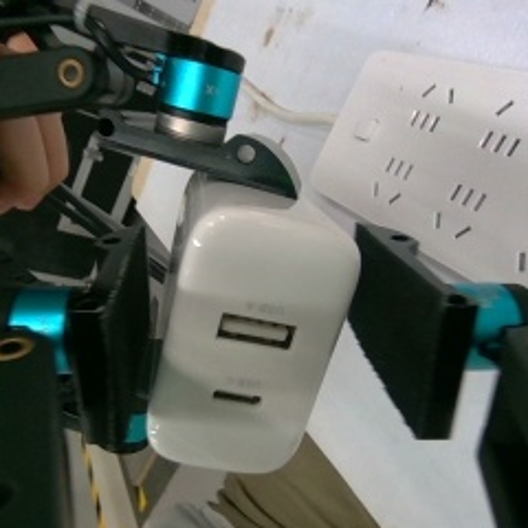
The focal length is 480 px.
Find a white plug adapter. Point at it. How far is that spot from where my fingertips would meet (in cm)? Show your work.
Where the fingertips would meet: at (241, 291), depth: about 11.2 cm
White plug adapter: at (265, 271), depth: about 6.0 cm
Ahead = object depth - fingertip depth = 6.0 - 11.2 = -5.2 cm
Right of the fingertips: about -0.1 cm
Down from the fingertips: about -0.6 cm
Straight-line distance = sqrt(ahead^2 + right^2 + down^2) = sqrt((-5.2)^2 + (-0.1)^2 + (-0.6)^2) = 5.2 cm
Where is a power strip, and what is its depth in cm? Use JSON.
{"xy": [504, 161], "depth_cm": 20.0}
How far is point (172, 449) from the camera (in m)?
0.079
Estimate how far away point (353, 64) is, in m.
0.326
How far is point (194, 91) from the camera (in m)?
0.074
